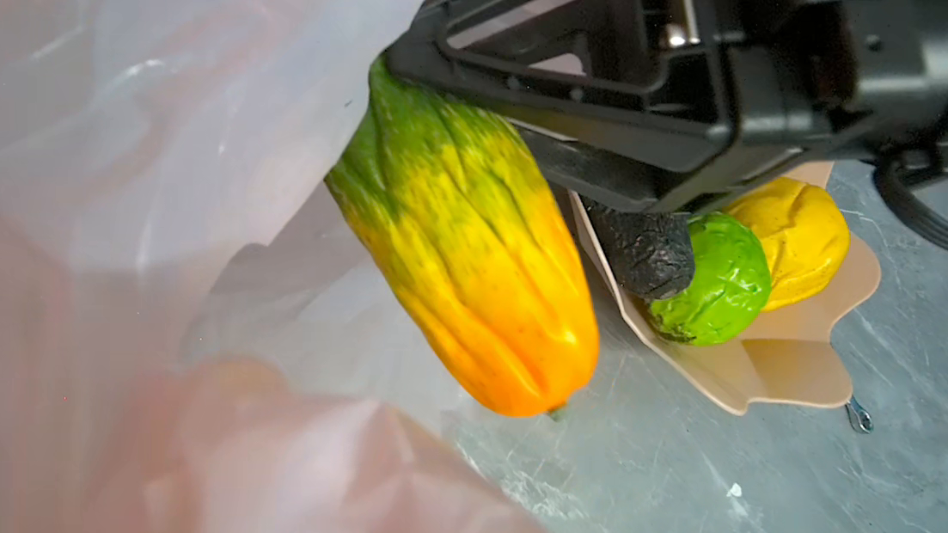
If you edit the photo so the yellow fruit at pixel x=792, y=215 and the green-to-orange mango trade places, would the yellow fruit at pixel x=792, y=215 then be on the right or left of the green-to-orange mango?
left
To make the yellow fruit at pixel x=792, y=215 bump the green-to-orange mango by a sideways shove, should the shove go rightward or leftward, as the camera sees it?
leftward
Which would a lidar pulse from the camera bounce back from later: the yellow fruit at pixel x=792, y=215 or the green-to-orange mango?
the yellow fruit
